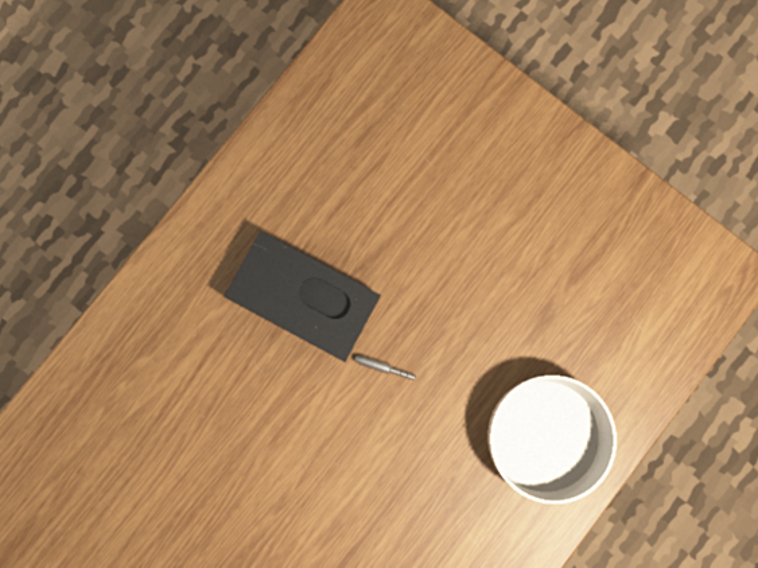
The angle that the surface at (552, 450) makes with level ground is 0 deg.
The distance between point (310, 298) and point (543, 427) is 29.2 cm.
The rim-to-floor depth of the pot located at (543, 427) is 5.3 cm.
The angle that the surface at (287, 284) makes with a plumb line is 90 deg.
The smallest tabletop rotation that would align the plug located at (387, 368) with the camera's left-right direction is 18 deg.
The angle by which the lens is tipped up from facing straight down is 5 deg.
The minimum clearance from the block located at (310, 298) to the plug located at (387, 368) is 0.7 cm.
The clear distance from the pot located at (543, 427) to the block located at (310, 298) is 16.5 cm.
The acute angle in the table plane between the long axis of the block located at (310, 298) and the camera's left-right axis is 28 deg.
